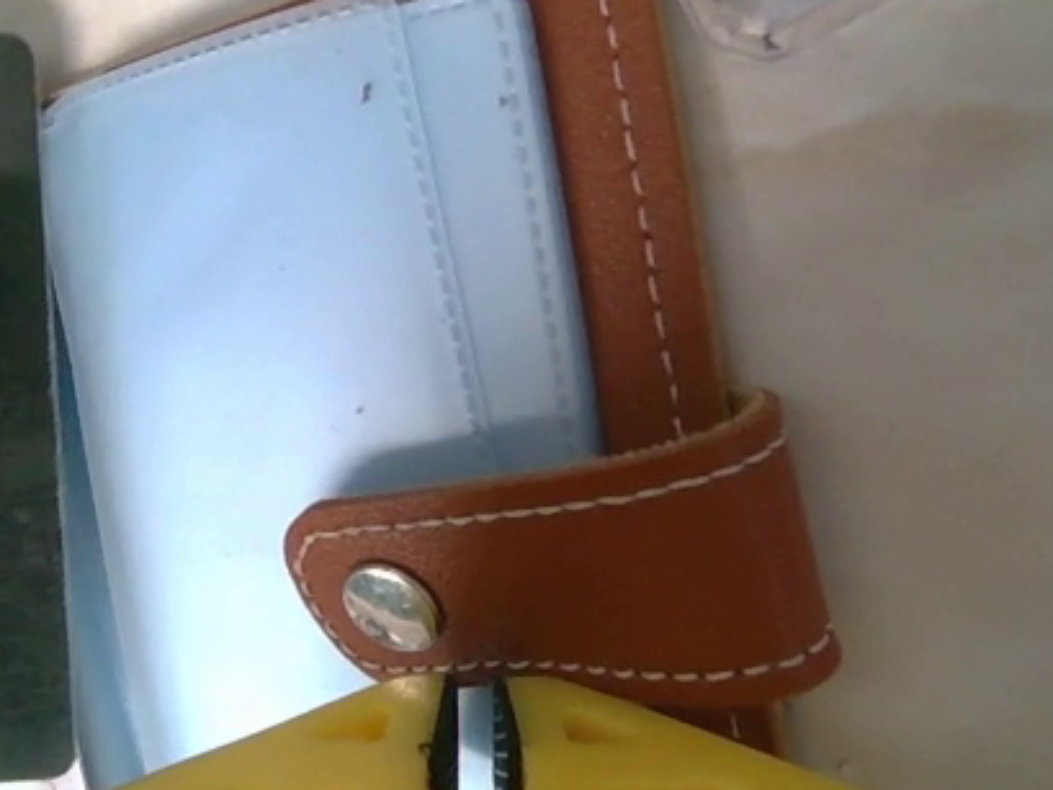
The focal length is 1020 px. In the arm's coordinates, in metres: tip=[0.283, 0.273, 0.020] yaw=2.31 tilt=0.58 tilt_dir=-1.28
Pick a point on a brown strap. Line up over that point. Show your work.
Brown strap: pixel (619, 575)
Going straight down, the gripper lands at: (481, 725)
Offset right in the image ≈ 0.014 m
Offset up in the image ≈ 0.020 m
Image right, in the arm's axes = (cos(yaw), sin(yaw)) = (cos(2.31), sin(2.31)) = (-0.674, 0.739)
Image up, in the arm's axes = (-sin(yaw), cos(yaw)) = (-0.739, -0.674)
Move = offset right * image right + offset up * image up = 0.014 * (-0.674, 0.739) + 0.020 * (-0.739, -0.674) = (-0.024, -0.003) m
New position = tip + move = (0.283, 0.273) + (-0.024, -0.003) = (0.259, 0.270) m
Length of the move = sqrt((-0.024)^2 + (-0.003)^2) = 0.024 m
Lined up before the move (within 0.02 m)? 0.024 >= 0.02, so no
